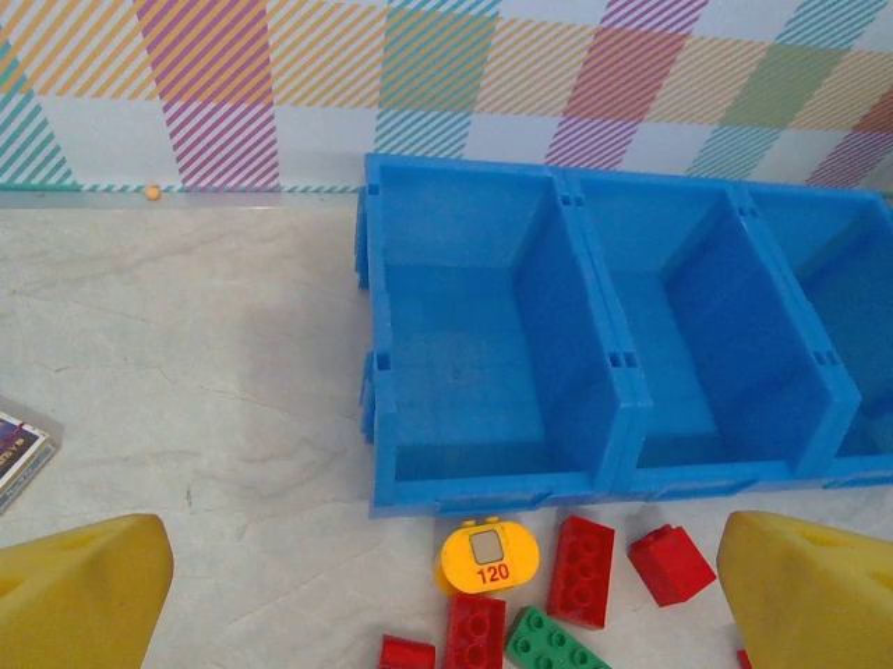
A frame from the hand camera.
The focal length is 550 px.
### tcp to the red lego at 581,572 along the approach axis, how far
Report lengths in centimetres.
18.6 centimeters

### How far must the end effector move forward until its tips are level with the green lego at 537,644 in centimetres?
14.7 centimeters

### Please state the horizontal and vertical adjustment that aligns the gripper's axis with the green lego at 537,644. Report lengths in centimetres.
6.0 centimeters to the right, 24.2 centimeters down

